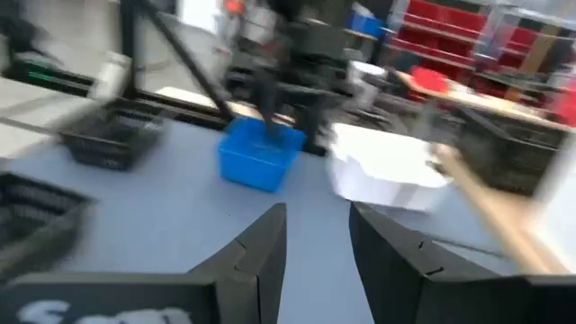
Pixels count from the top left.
[INFO] the top black basket at pixel x=508, y=147 lateral side vs the fingertips: right
[INFO] the blue basket at pixel x=250, y=162 side relative to gripper (left/right): left
[INFO] forward fingertip travel left to the top black basket at pixel x=508, y=147: 0.151 m
